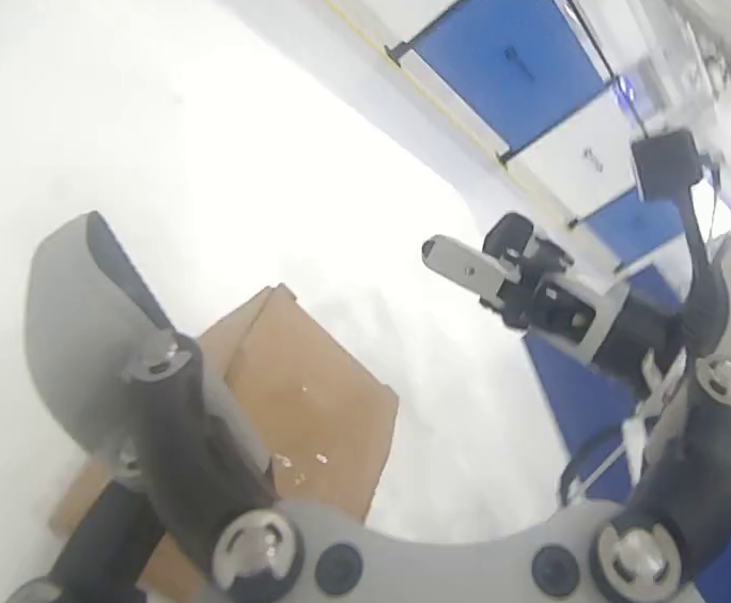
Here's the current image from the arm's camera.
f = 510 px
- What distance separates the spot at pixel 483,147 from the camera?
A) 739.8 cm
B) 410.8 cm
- B) 410.8 cm
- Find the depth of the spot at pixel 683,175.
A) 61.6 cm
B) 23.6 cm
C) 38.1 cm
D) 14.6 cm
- B) 23.6 cm
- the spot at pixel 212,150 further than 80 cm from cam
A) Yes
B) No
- B) No
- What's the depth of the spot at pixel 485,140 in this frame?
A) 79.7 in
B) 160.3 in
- B) 160.3 in
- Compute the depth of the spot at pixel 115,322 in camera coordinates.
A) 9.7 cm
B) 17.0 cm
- A) 9.7 cm
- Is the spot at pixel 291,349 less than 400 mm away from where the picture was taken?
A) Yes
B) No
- A) Yes
